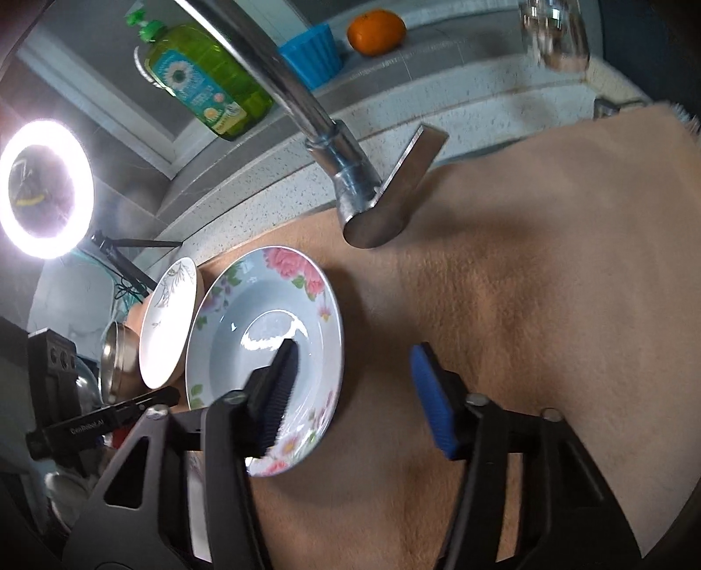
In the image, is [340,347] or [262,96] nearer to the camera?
[340,347]

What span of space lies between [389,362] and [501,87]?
337mm

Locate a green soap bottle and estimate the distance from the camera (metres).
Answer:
(205, 79), 0.237 metres

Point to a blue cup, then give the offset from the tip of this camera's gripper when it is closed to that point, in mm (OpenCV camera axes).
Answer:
[313,48], offset (-45, -304, 99)

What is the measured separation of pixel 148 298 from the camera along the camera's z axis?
415mm

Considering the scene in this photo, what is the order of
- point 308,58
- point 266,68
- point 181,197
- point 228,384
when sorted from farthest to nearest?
point 181,197 > point 308,58 > point 228,384 > point 266,68

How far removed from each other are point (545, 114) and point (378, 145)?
0.696ft

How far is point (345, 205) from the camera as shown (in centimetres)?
18.3

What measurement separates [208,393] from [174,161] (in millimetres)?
503

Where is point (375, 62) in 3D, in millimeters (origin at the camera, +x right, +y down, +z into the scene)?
(29, -257, 247)

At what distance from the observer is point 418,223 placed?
0.187m

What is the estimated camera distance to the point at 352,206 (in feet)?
0.577

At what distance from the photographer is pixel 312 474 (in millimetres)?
153

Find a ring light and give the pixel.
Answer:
[45, 188]

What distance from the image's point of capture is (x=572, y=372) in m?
0.104

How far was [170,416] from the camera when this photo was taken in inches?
2.55

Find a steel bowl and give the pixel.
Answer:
(118, 359)

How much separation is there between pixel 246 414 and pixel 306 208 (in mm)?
281

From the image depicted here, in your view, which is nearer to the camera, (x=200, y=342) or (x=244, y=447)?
(x=244, y=447)

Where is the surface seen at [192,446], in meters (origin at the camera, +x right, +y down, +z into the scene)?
(-0.052, 0.055, 0.064)

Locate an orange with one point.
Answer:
(376, 31)

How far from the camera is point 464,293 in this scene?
156mm

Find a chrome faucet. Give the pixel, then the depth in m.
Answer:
(306,109), 0.155 m
